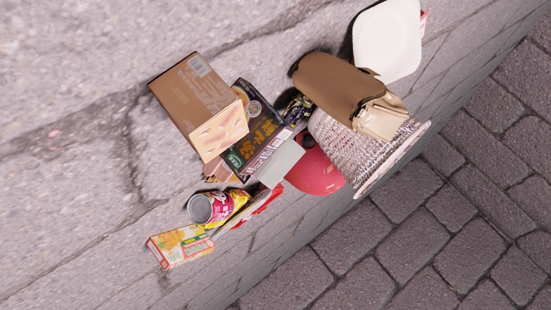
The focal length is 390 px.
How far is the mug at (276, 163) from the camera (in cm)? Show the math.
Edge pixels: (298, 144), (261, 183)
Physical size ≈ 11.0 cm
Size in pixels = √((298 − 261)² + (183 − 144)²) = 54 px
Distance = focal length × physical size / size in pixels = 390 × 11.0 / 54 = 79.4 cm
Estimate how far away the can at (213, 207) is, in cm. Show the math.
Edge pixels: (187, 211), (234, 202)
Physical size ≈ 10.4 cm
Size in pixels = √((234 − 187)² + (211 − 202)²) = 48 px
Distance = focal length × physical size / size in pixels = 390 × 10.4 / 48 = 84.5 cm
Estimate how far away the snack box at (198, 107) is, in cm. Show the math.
Edge pixels: (173, 65), (232, 145)
Physical size ≈ 12.9 cm
Size in pixels = √((232 − 173)² + (145 − 65)²) = 99 px
Distance = focal length × physical size / size in pixels = 390 × 12.9 / 99 = 50.8 cm
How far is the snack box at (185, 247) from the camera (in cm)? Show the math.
Edge pixels: (154, 255), (207, 234)
Physical size ≈ 13.1 cm
Size in pixels = √((207 − 154)² + (255 − 234)²) = 57 px
Distance = focal length × physical size / size in pixels = 390 × 13.1 / 57 = 89.6 cm
